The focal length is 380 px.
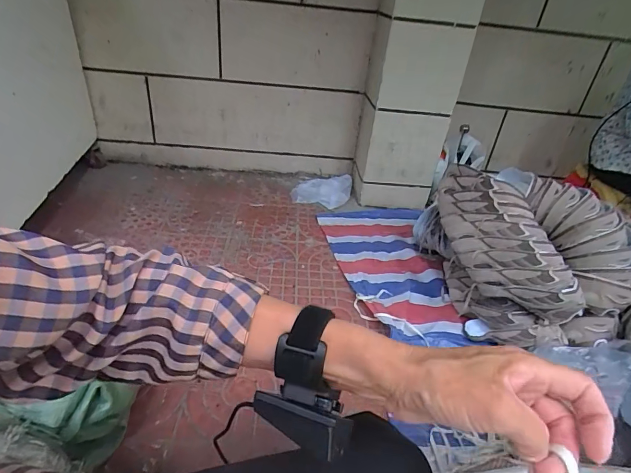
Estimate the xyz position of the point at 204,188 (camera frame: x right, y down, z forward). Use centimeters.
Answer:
(-47.3, -20.6, 163.7)

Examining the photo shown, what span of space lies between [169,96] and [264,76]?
0.454 m

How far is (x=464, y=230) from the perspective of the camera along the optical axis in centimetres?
100.7

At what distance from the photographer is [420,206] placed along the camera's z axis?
1577mm

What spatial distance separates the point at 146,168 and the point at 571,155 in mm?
1746

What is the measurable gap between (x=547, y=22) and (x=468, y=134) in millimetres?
427

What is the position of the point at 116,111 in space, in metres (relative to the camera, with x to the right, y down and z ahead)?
(-0.865, -0.546, 1.665)

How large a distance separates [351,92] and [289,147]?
34.0 cm

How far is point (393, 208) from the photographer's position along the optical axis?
5.176 ft

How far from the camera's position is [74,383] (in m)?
0.264

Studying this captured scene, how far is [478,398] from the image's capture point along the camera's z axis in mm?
203

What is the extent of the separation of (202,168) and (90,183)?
456 millimetres

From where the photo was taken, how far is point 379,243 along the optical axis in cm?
141.6

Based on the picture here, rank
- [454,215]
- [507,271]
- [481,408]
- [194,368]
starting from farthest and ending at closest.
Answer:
[454,215] → [507,271] → [194,368] → [481,408]

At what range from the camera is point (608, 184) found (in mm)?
1312

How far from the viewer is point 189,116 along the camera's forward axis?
5.426 feet

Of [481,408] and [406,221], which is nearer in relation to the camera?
[481,408]

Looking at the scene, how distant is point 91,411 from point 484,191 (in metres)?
0.999

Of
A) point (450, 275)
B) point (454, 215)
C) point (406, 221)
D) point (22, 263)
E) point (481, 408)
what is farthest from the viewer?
point (406, 221)

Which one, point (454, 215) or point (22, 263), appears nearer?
point (22, 263)

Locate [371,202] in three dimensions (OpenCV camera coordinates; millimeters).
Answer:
(235, -141, 1598)

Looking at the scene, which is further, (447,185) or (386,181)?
(386,181)

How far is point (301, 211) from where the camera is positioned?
157.1 centimetres
